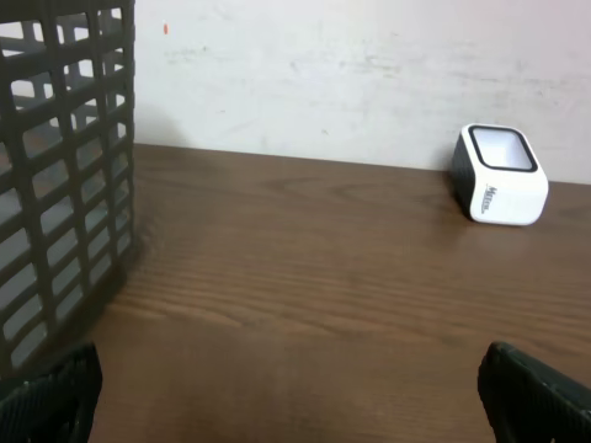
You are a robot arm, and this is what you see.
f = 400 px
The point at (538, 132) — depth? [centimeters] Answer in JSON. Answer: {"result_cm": 57.8}
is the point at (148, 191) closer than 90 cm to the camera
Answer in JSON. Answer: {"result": true}
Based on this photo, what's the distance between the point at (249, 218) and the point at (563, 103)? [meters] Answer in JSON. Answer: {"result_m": 0.465}
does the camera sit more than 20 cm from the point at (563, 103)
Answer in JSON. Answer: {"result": true}
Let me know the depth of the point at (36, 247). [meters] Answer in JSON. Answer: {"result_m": 0.202}
